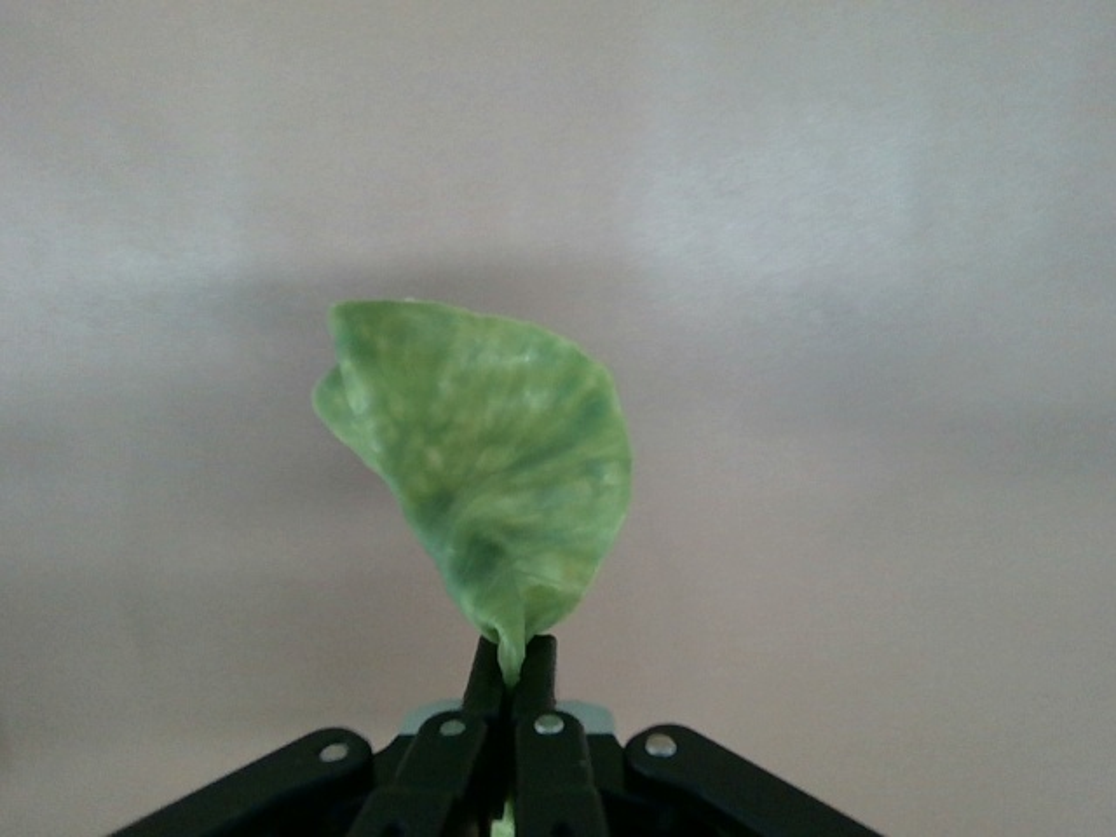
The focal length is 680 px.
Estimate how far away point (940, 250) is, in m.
0.343
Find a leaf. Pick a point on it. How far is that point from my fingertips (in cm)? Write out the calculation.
Where the fingertips would meet: at (517, 666), depth ≈ 16.4 cm
Leaf: at (490, 422), depth ≈ 17.8 cm
Forward = object depth - fingertip depth = 17.8 - 16.4 = 1.4 cm
Right of the fingertips ≈ -0.8 cm
Down from the fingertips ≈ -5.9 cm
Distance = √(forward² + right² + down²) = √(1.4² + (-0.8)² + (-5.9)²) = 6.1 cm
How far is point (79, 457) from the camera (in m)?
0.400
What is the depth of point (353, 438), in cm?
17.8
